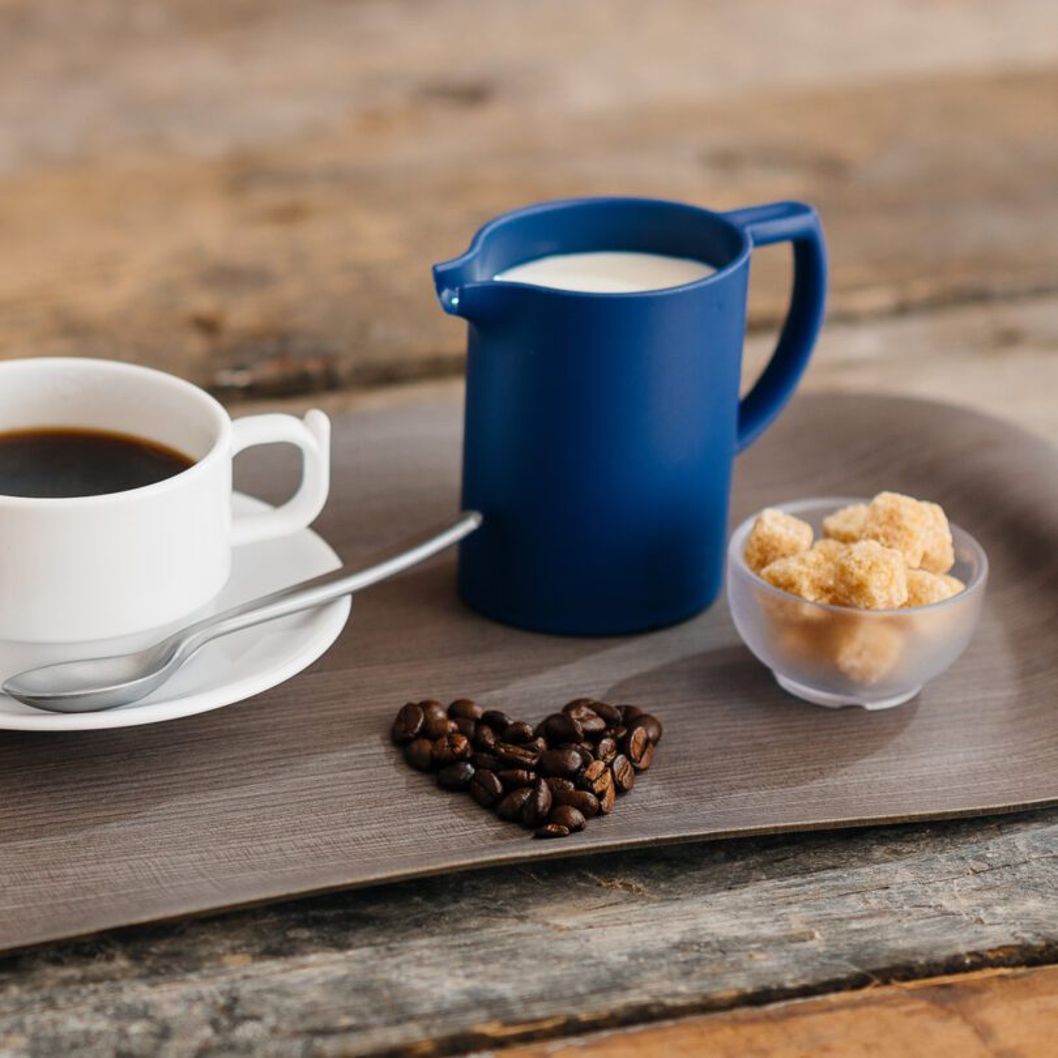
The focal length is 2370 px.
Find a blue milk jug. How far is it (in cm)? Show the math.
Position in the image: (614, 409)
Edge pixels: (544, 628), (681, 205)
Span in the image = sqrt((681 - 544)^2 + (628 - 205)^2) = 445 px
True span: about 12.5 cm
Distance = focal length * true span / span in the image = 2370 * 12.5 / 445 = 66.6 cm
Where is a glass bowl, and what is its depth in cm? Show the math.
Position in the image: (853, 634)
Edge pixels: (733, 618), (971, 636)
Span in the image = sqrt((971 - 733)^2 + (636 - 618)^2) = 239 px
True span: about 6.4 cm
Distance = focal length * true span / span in the image = 2370 * 6.4 / 239 = 63.5 cm
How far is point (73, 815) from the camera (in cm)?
58.8
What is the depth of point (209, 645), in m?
0.63
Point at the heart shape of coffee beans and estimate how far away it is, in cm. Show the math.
Position in the image: (533, 758)
Edge pixels: (395, 739), (648, 766)
Span in the image = sqrt((648 - 395)^2 + (766 - 739)^2) = 254 px
True span: about 6.5 cm
Distance = focal length * true span / span in the image = 2370 * 6.5 / 254 = 60.6 cm
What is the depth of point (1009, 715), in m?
0.64
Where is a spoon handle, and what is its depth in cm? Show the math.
Position in the image: (318, 589)
Edge pixels: (174, 644), (480, 524)
Span in the image = sqrt((480 - 174)^2 + (644 - 524)^2) = 329 px
True span: about 8.8 cm
Distance = focal length * true span / span in the image = 2370 * 8.8 / 329 = 63.4 cm
